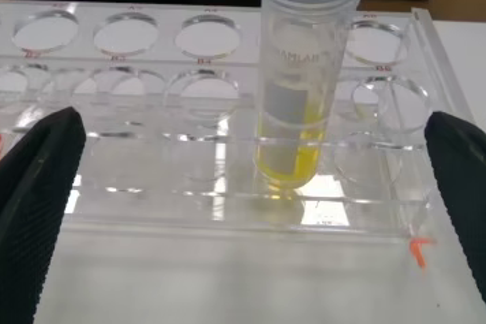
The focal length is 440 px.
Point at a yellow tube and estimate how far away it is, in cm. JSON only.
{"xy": [301, 71], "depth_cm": 15.6}
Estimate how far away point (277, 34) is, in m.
0.147
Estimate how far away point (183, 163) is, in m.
0.238
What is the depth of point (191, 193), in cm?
22.8
